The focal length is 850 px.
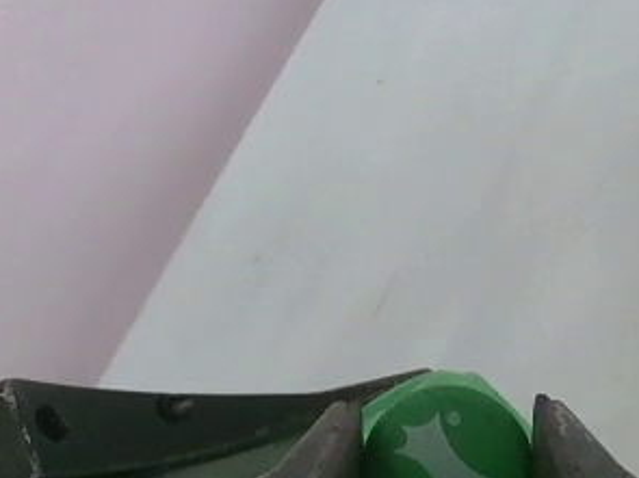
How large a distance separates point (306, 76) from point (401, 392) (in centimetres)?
63.4

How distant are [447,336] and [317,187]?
0.669ft

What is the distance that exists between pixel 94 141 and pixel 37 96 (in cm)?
5.5

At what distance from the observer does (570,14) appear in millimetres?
588

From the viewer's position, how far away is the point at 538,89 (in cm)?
56.6

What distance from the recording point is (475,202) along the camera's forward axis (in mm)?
546

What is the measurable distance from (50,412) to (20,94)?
1.876 ft

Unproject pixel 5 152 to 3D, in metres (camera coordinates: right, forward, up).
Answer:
(-0.235, 0.697, 0.063)

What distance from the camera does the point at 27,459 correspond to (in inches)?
6.38

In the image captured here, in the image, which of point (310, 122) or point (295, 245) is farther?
point (310, 122)

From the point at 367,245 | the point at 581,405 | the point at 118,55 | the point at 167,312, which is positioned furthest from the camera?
the point at 118,55

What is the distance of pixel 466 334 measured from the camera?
19.30 inches

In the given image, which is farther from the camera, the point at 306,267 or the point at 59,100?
the point at 59,100

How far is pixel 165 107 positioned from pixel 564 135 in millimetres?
381

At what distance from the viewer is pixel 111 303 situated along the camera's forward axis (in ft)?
2.498

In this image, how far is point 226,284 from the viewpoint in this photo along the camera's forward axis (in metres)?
0.665

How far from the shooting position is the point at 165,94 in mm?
777

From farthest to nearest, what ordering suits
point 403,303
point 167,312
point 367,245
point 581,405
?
point 167,312 > point 367,245 > point 403,303 > point 581,405

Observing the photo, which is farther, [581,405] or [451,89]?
[451,89]

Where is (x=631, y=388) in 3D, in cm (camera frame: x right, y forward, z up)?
(15.6, 40.3, -7.4)

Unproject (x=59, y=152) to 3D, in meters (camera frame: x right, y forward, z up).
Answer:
(-0.203, 0.722, 0.067)

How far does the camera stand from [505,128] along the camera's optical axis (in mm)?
566

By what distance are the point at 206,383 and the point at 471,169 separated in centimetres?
24.0
